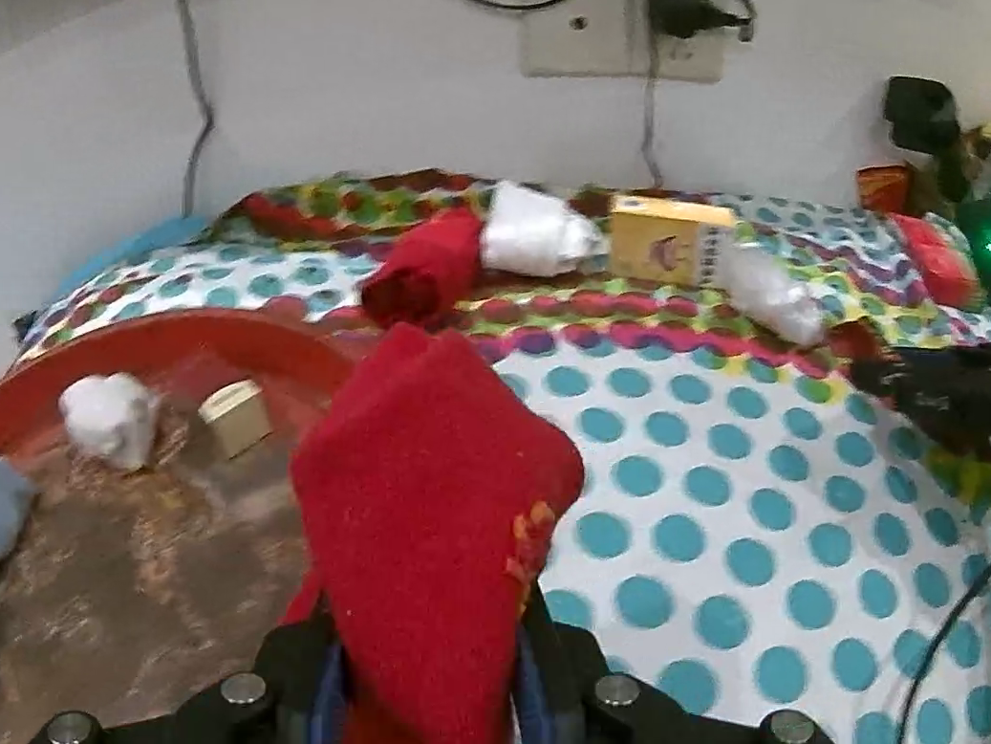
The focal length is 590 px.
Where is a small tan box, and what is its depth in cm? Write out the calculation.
Position in the image: (236, 420)
Edges: (222, 387), (253, 447)
Span in pixels = √((253 − 222)² + (447 − 387)²) = 68 px
Actual span ≈ 3.4 cm
Depth = focal length × actual span / span in pixels = 590 × 3.4 / 68 = 29.5 cm
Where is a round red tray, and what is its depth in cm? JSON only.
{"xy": [75, 592], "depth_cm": 23.2}
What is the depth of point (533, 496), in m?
0.100
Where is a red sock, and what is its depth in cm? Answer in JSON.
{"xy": [430, 525], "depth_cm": 9.5}
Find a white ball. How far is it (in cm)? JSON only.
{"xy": [110, 420], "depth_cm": 26.4}
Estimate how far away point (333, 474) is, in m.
0.102
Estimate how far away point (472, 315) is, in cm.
36.1
